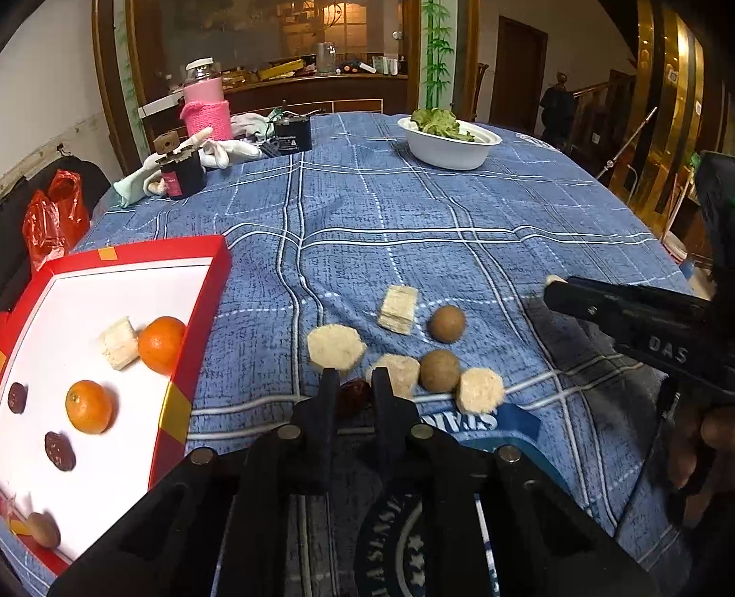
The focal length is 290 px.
1. Please determine how far apart point (399,376) and the red box at (200,322) are. Don't guess: give skip if it isn't shown.
119 mm.
2. Say the depth of point (280,161).
335 mm.
